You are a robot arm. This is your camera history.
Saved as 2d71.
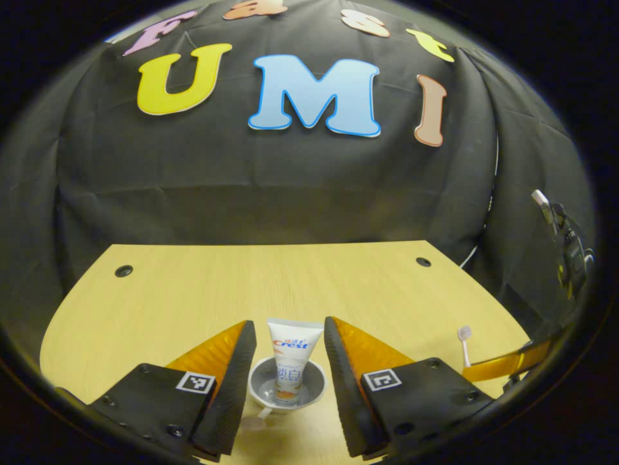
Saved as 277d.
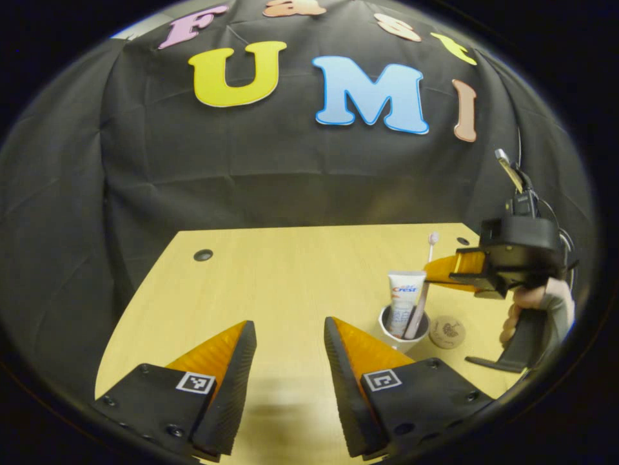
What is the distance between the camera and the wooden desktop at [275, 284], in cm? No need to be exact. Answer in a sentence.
I'd estimate 46 cm.
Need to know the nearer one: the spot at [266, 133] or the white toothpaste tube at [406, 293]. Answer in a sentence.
The white toothpaste tube at [406, 293] is closest.
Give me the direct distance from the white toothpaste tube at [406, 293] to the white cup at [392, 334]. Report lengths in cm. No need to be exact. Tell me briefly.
Close to 8 cm.
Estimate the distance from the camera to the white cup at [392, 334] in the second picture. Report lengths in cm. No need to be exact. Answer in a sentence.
It's about 25 cm away.
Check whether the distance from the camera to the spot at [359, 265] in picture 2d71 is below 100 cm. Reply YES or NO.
YES.
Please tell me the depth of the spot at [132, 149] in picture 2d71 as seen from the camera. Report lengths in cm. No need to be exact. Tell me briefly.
Depth: 40 cm.
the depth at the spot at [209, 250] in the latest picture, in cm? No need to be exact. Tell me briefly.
57 cm, roughly.
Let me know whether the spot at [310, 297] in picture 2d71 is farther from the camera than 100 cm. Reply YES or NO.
NO.
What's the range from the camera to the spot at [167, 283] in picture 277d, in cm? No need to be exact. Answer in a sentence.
I'd estimate 43 cm.
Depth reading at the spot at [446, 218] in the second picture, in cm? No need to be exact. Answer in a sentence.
It's 79 cm away.
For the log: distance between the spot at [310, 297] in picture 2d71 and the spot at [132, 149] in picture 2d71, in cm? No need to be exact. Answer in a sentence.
It's about 71 cm.
